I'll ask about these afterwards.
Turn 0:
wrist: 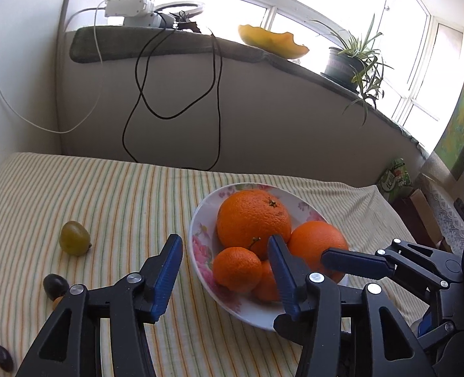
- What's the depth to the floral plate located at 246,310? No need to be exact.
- around 139 mm
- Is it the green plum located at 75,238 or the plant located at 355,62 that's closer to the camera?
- the green plum
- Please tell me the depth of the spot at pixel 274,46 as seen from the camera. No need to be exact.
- around 371 mm
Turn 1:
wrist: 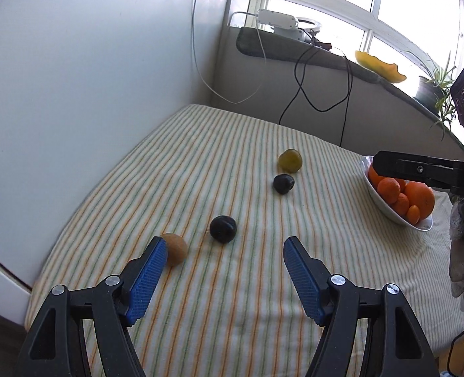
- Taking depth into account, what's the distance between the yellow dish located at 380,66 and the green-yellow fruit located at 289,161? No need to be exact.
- around 497 mm
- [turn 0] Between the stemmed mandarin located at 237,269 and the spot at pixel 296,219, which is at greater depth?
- the spot at pixel 296,219
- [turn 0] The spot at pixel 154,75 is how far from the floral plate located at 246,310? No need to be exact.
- around 418 mm
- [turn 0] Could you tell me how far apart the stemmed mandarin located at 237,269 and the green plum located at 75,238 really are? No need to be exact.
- around 146 mm
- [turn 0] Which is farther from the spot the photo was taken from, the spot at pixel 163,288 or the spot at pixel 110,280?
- the spot at pixel 110,280
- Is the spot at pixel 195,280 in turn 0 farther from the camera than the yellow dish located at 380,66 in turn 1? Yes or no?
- no
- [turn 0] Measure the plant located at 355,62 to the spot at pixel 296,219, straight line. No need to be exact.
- around 467 mm
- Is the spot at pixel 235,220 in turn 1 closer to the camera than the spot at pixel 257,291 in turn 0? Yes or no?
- no
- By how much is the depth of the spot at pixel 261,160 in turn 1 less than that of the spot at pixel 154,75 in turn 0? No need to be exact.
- 50 mm
